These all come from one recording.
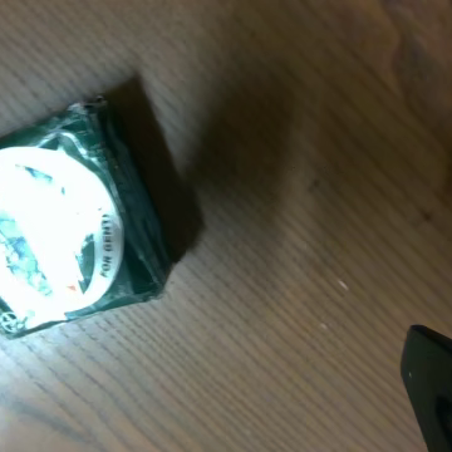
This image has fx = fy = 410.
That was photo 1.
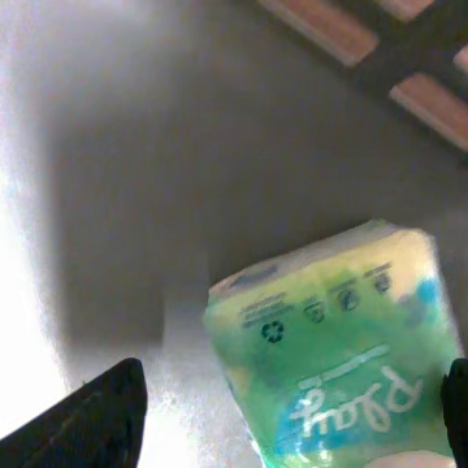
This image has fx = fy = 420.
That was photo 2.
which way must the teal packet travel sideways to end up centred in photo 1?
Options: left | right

right

